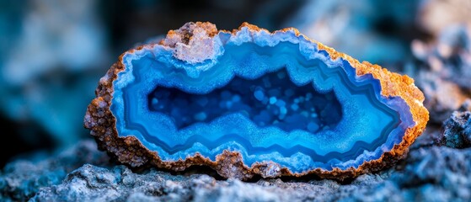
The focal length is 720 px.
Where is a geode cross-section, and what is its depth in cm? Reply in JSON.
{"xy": [254, 106], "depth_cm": 21.9}
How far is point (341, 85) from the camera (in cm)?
21.3
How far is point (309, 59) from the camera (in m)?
0.212
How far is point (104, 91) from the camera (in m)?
0.214
